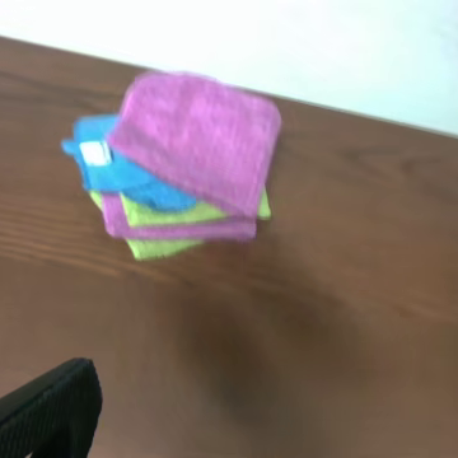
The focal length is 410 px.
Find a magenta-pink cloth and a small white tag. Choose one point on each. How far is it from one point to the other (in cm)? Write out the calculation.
Magenta-pink cloth: pixel (196, 129), depth: about 41.0 cm
Small white tag: pixel (94, 150), depth: about 41.6 cm
Offset in the image plane: about 10.6 cm
Depth offset = 41.6 - 41.0 = 0.6 cm
Straight-line distance = sqrt(offset in the image plane^2 + depth offset^2) = sqrt(10.6^2 + 0.6^2) = 10.6 cm
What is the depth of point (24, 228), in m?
0.428
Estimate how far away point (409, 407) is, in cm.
41.6
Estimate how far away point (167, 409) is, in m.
0.365
